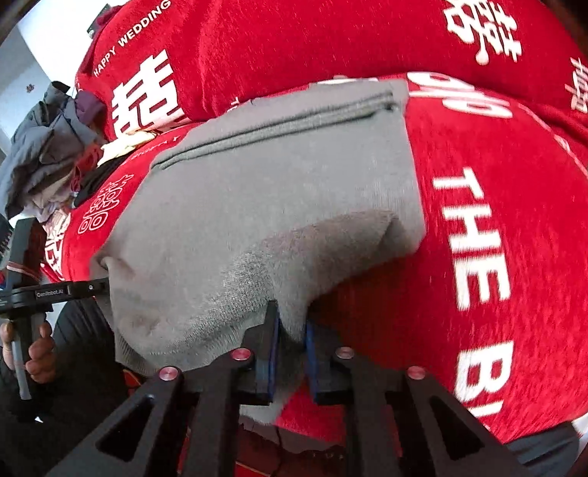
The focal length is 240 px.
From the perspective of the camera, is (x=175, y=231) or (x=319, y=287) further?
(x=175, y=231)

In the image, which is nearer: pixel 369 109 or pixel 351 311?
pixel 351 311

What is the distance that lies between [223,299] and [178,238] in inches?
4.06

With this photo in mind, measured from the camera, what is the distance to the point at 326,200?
170 millimetres

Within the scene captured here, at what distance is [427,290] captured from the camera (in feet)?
0.388

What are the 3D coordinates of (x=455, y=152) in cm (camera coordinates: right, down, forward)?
(14.1, -7.6, 16.1)

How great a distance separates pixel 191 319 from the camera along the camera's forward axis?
148 millimetres

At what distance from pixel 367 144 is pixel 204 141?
22.6 cm

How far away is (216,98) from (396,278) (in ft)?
1.876

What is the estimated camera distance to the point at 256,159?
9.35 inches

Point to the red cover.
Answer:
[505,225]

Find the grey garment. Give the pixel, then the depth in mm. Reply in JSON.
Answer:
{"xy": [278, 187], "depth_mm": 197}

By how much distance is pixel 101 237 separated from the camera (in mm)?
350

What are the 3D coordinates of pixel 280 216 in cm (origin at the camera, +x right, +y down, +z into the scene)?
(-1.0, -1.7, 17.7)

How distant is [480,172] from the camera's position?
0.463 ft

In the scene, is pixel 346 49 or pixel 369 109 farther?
pixel 346 49

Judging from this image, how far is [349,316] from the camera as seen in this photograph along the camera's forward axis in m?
0.128

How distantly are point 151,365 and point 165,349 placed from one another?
1.36 inches

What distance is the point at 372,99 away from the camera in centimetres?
21.2
